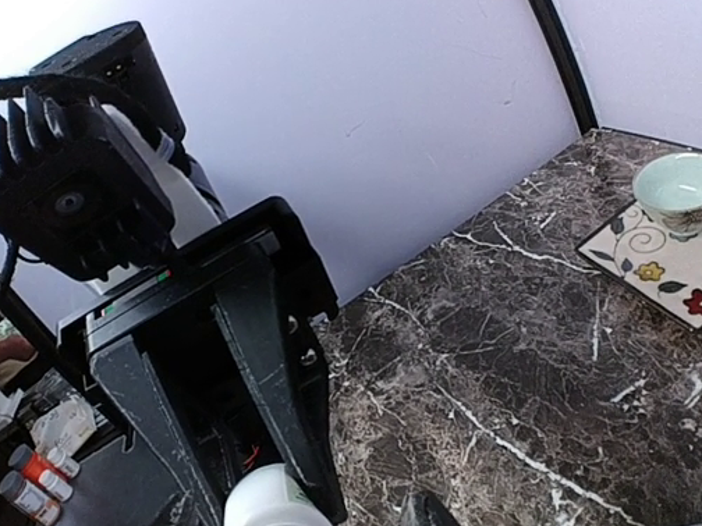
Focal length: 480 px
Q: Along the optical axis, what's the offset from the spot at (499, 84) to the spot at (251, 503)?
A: -65.3 cm
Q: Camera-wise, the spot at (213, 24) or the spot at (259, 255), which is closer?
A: the spot at (259, 255)
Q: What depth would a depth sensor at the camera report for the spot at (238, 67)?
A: 62.6 cm
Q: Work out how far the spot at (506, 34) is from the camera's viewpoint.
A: 73.6 cm
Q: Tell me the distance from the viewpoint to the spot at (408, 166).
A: 75.4 cm
